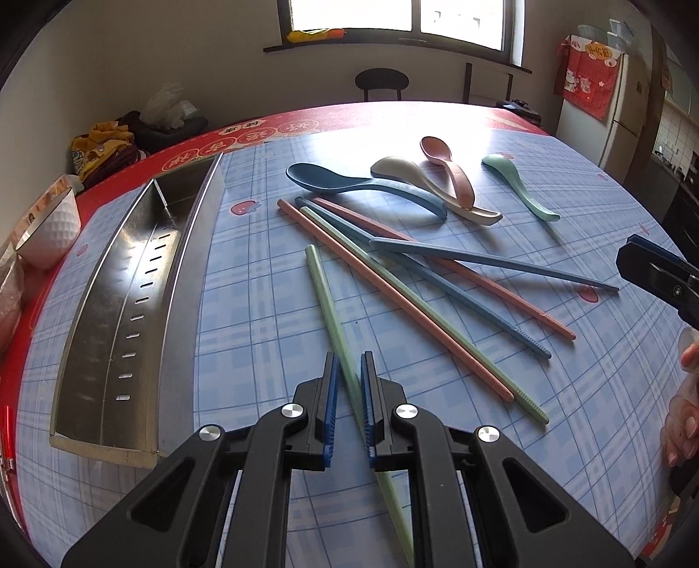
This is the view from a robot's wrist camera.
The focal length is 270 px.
Of the long steel utensil tray at (131,306) and the blue spoon at (332,177), the camera is farther from the blue spoon.
Of the beige spoon at (393,168) and the chair at (381,83), the one in front from the camera's view is the beige spoon.
The green spoon at (503,164) is at a depth of 245 millimeters.
Of the pale green chopstick at (326,302) and the checked tablecloth at (262,271), nearest the camera position is the pale green chopstick.
From the beige spoon at (393,168) to the spot at pixel (479,91) it is 1496 millimeters.
Measured from the camera, the pink spoon at (437,151) is 265 millimeters away.
As the crow flies, the green spoon at (503,164) to the checked tablecloth at (262,271) is 277 millimeters.
The vector from the pale green chopstick at (326,302) to the chair at (381,83) has a length of 1230 millimeters.
